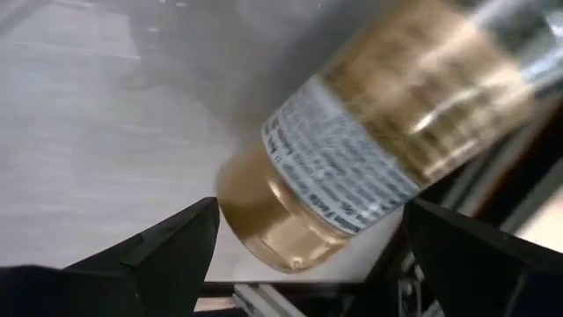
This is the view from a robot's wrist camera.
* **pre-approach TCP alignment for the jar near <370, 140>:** 0.01 m to the right / 0.03 m up.
